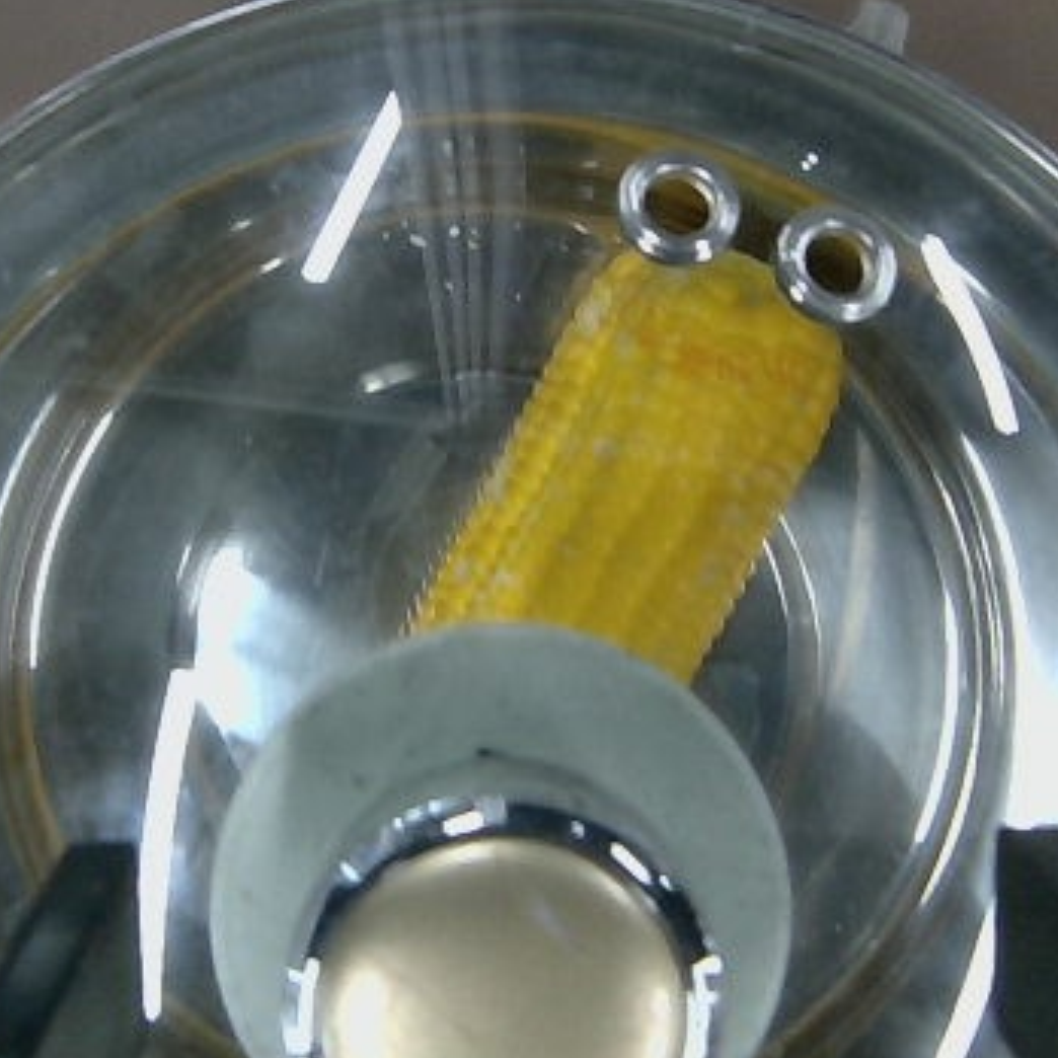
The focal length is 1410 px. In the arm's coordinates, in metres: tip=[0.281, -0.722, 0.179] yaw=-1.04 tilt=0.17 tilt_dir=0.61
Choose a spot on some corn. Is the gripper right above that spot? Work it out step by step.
Corn: at (673, 424)
Spot straight below the gripper: (557, 864)
Gap right in the picture ≈ 0.024 m
Gap up in the picture ≈ 0.051 m
Picture right, in the arm's axes = (cos(yaw), sin(yaw)) = (cos(-1.04), sin(-1.04)) = (0.506, -0.862)
Picture up, in the arm's axes = (-sin(yaw), cos(yaw)) = (0.862, 0.506)
Move = gap right × picture right + gap up × picture up = 0.024 × (0.506, -0.862) + 0.051 × (0.862, 0.506) = (0.056, 0.005) m
New position = tip + move = (0.281, -0.722) + (0.056, 0.005) = (0.337, -0.717) m
Distance to move = √(0.056² + 0.005²) = 0.056 m
Lined up (within 0.02 m)? 0.056 ≥ 0.02, so no
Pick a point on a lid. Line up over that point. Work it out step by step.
Lid: at (104, 475)
Spot straight below the gripper: (557, 864)
Gap right in the picture ≈ -0.081 m
Gap up in the picture ≈ 0.043 m
Picture right, in the arm's axes = (cos(yaw), sin(yaw)) = (cos(-1.04), sin(-1.04)) = (0.506, -0.862)
Picture up, in the arm's axes = (-sin(yaw), cos(yaw)) = (0.862, 0.506)
Move = gap right × picture right + gap up × picture up = -0.081 × (0.506, -0.862) + 0.043 × (0.862, 0.506) = (-0.004, 0.092) m
New position = tip + move = (0.281, -0.722) + (-0.004, 0.092) = (0.277, -0.630) m
Distance to move = √((-0.004)² + 0.092²) = 0.092 m
Lined up to begin with (within 0.02 m)? 0.092 ≥ 0.02, so no
